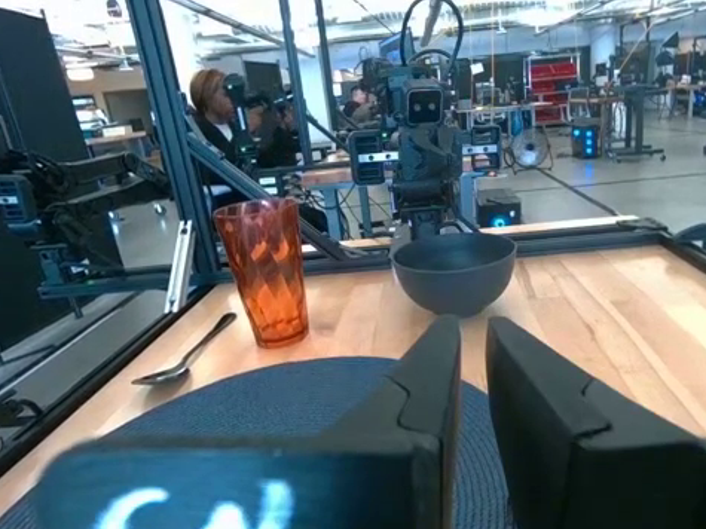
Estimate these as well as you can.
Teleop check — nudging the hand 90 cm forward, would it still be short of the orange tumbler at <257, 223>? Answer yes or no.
No
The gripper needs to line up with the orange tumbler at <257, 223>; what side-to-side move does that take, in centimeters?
18.8 cm left
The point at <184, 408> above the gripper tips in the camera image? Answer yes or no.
No
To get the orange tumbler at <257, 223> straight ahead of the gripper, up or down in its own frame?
Down
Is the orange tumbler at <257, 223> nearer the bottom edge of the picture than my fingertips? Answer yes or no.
No
